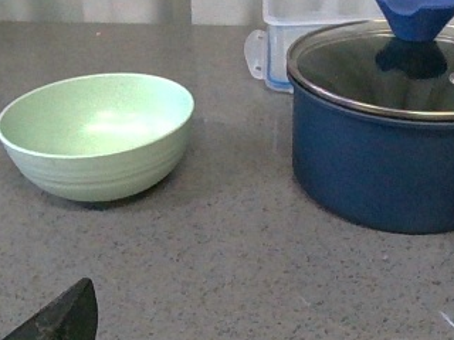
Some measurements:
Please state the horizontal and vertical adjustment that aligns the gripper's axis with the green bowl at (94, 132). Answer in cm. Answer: To center the green bowl at (94, 132) on the tool axis, the gripper moves 14.9 cm left and 12.9 cm down.
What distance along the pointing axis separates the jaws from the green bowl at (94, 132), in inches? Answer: About 12.7 in along the axis.
